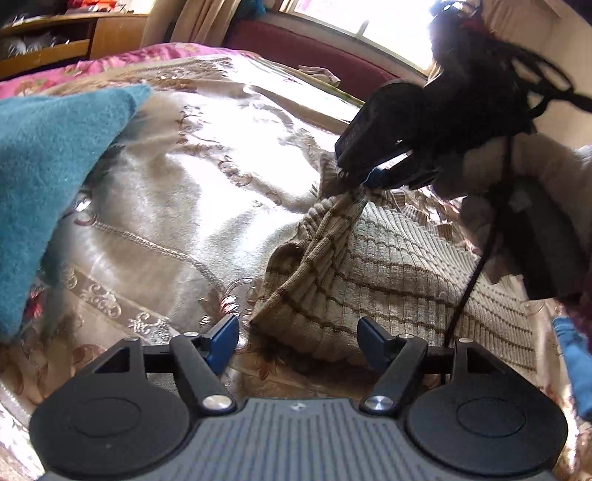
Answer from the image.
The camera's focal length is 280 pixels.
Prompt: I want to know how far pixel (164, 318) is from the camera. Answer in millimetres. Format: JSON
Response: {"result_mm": 134}

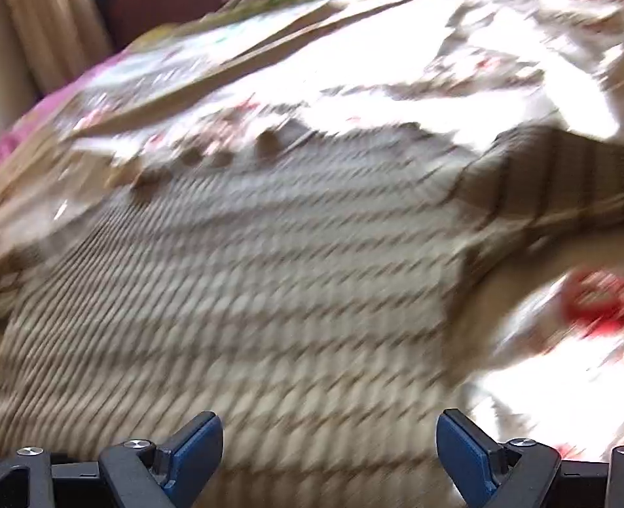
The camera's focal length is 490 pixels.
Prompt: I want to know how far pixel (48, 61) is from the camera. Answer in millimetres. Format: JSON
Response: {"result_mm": 2146}

